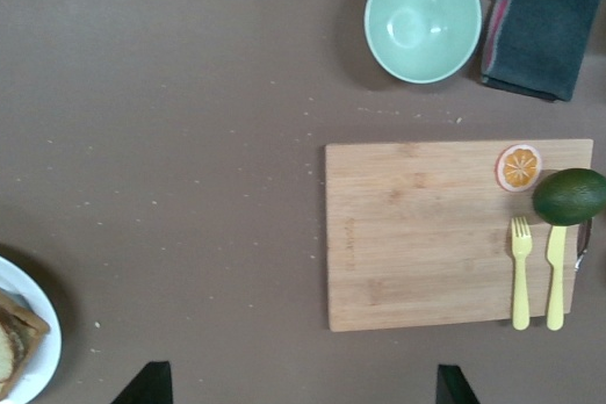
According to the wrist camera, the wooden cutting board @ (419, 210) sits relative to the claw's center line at 1.7 centimeters up.
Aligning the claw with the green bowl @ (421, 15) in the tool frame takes 10.4 centimeters right and 23.3 centimeters up.
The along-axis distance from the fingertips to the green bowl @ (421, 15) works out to 34.8 centimeters.
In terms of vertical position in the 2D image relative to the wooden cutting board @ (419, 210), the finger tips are further down.
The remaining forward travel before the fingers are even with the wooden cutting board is 38.0 centimeters.
